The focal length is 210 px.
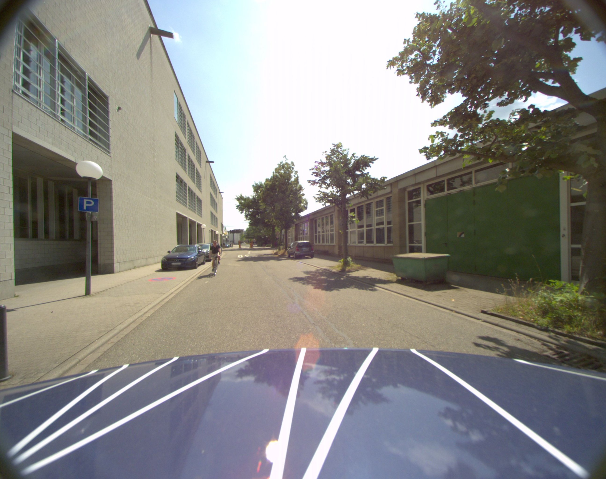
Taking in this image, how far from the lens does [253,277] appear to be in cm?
999

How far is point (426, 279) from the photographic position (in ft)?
22.1

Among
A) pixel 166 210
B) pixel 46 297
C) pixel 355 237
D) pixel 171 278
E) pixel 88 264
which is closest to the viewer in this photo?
pixel 46 297

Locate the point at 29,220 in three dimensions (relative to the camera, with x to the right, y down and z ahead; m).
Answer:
(-12.54, -0.97, 9.73)

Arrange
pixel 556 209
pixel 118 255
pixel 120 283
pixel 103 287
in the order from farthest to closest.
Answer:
1. pixel 118 255
2. pixel 120 283
3. pixel 103 287
4. pixel 556 209

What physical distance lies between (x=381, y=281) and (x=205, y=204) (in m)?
39.1

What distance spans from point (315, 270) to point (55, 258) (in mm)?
13123

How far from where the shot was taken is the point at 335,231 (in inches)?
764

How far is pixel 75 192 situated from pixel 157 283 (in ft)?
28.9

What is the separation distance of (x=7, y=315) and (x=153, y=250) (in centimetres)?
1153

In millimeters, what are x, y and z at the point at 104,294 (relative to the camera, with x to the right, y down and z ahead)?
(-6538, 1717, 6957)

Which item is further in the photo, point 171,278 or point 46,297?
point 171,278

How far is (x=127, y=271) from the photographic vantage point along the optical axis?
12048 millimetres

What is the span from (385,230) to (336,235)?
20.4 feet

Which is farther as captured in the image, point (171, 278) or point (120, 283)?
point (171, 278)

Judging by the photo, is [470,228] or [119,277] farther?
[119,277]

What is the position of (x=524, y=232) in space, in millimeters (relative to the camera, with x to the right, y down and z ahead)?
(7122, -318, 6896)

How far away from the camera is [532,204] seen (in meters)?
6.64

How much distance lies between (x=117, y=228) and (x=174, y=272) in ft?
11.8

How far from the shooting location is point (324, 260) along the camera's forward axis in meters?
17.6

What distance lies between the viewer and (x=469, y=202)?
8500 mm

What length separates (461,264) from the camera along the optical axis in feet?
29.1

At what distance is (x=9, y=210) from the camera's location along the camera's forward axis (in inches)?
237
